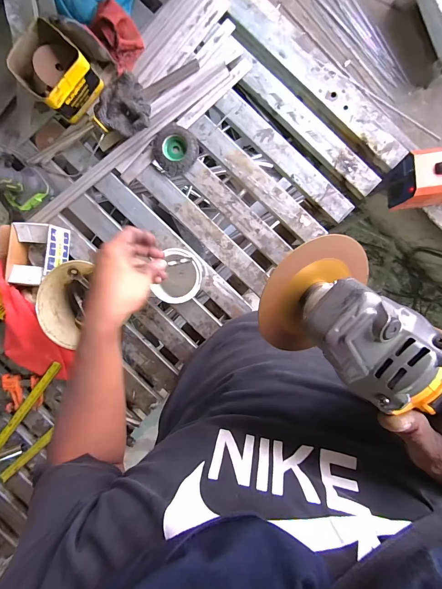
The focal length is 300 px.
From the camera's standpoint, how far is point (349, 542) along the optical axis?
208 millimetres

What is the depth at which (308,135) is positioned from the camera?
62.3 cm

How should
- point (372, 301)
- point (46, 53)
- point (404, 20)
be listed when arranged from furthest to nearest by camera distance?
1. point (404, 20)
2. point (46, 53)
3. point (372, 301)

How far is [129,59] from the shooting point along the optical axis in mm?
621

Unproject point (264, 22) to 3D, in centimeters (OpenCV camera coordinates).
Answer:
(9.0, -56.4, 61.6)

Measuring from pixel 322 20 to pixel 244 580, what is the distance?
1619 mm

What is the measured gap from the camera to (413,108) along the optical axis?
118.8 cm

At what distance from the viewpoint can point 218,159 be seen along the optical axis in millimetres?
639

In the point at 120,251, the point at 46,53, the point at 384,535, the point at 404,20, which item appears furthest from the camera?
the point at 404,20

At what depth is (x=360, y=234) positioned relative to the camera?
1.463m

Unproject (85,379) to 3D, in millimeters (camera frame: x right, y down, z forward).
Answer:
(-178, 112, 390)

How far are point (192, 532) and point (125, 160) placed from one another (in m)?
0.662

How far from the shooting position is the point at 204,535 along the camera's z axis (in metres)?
0.189

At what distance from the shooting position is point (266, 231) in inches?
25.48

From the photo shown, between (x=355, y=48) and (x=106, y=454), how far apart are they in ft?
5.061

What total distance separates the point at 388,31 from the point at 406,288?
3.510 feet

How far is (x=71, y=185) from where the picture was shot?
2.133ft

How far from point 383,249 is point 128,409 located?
1339 millimetres

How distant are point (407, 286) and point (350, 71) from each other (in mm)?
957

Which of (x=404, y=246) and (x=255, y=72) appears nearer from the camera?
(x=255, y=72)

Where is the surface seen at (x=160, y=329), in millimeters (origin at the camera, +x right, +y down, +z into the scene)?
(-138, 81, 680)

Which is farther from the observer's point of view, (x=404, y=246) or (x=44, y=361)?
(x=404, y=246)

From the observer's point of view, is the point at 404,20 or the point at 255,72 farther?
the point at 404,20
